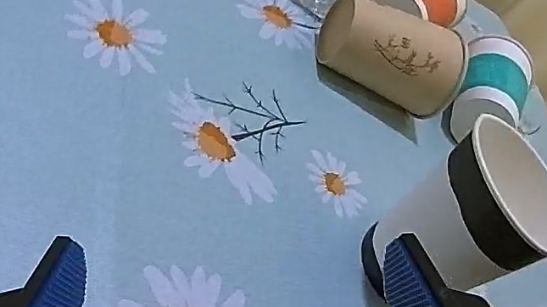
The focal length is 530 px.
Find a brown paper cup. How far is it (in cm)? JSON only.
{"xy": [407, 58], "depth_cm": 32.3}
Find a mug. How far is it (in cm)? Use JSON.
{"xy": [488, 211], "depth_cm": 19.5}
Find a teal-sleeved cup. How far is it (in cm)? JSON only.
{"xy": [497, 81], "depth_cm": 37.4}
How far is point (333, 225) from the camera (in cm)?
26.5
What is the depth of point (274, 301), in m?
0.217
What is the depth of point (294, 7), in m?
0.380
